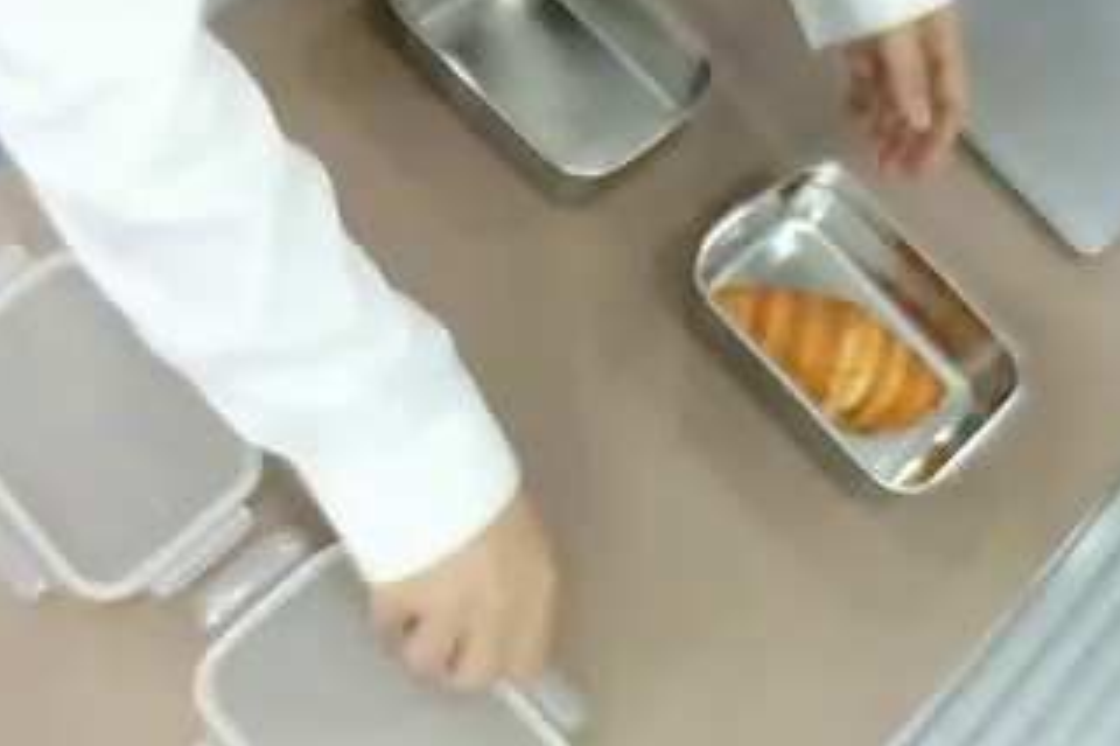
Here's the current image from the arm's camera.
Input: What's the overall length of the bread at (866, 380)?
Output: 10.9 centimetres
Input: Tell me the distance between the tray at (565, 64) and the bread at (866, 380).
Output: 27.5 centimetres
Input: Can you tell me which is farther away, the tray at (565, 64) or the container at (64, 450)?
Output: the tray
